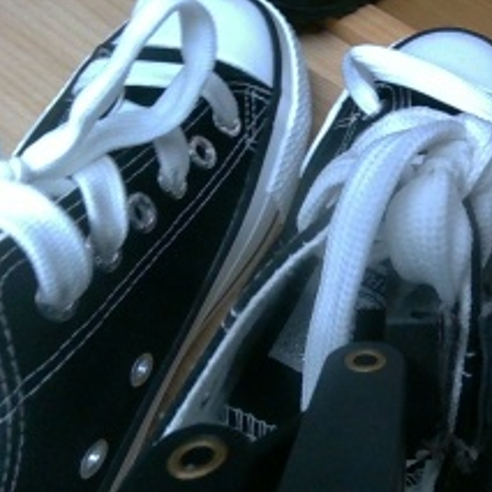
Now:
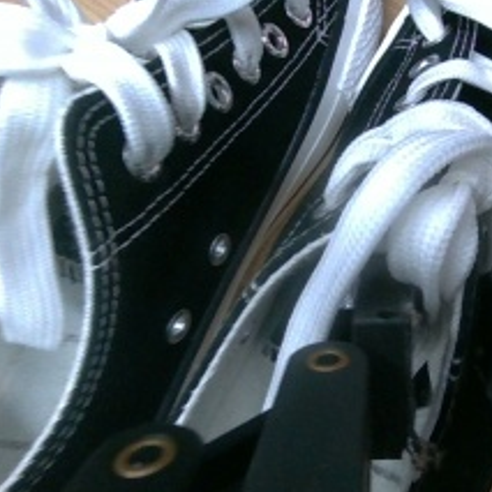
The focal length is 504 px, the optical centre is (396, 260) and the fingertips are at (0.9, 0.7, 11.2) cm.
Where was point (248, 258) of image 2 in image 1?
[173, 371]
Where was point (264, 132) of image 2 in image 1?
[190, 245]
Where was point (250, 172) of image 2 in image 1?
[175, 286]
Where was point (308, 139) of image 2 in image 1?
[237, 242]
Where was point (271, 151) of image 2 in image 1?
[198, 261]
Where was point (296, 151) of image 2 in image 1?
[225, 256]
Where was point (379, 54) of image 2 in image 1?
[312, 150]
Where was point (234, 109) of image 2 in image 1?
[158, 227]
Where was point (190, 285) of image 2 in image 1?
[107, 413]
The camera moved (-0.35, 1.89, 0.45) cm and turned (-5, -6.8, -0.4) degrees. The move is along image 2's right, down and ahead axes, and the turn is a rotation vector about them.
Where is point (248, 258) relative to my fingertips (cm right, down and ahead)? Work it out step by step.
In image 1: (173, 371)
Lens distortion: small
Without the rotation = (173, 371) rotated by (5, 6.8, 0.4) degrees = (243, 321)
Shift in y = 321 - 258 = 63 px
Pixels from centre = 321 - 260 = 61 px
Depth = (focal length * move down - pixels from centre * move ahead) / shift = (504 * 1.89 - 61 * 0.45) / 63 = (952.56 - 27.45) / 63 = 925.11 / 63 = 14.7 cm
Right of the camera = (x - centre x) * depth / focal length = (248 - 396) * 14.7 / 504 = -4.3 cm
Down from the camera = (y - centre y) * depth / focal length = (258 - 260) * 14.7 / 504 = -0.1 cm
Offset = (right, down, depth) - fingertips = (-4.3, -0.1, 14.7) - (0.9, 0.7, 11.2) = (-5.2, -0.8, 3.5) cm
Between the fingers? no
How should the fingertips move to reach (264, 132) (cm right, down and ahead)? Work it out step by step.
In image 1: (190, 245)
Lens distortion: small
Without the rotation = (190, 245) rotated by (5, 6.8, 0.4) degrees = (256, 201)
Shift in y = 201 - 132 = 69 px
Pixels from centre = 201 - 260 = -59 px
Depth = (focal length * move down - pixels from centre * move ahead) / shift = (504 * 1.89 - (-59) * 0.45) / 69 = (952.56 - (-26.55)) / 69 = 979.11 / 69 = 14.2 cm
Right of the camera = (x - centre x) * depth / focal length = (264 - 396) * 14.2 / 504 = -3.7 cm
Down from the camera = (y - centre y) * depth / focal length = (132 - 260) * 14.2 / 504 = -3.6 cm
Offset = (right, down, depth) - fingertips = (-3.7, -3.6, 14.2) - (0.9, 0.7, 11.2) = (-4.6, -4.3, 3.0) cm
Between the fingers? no
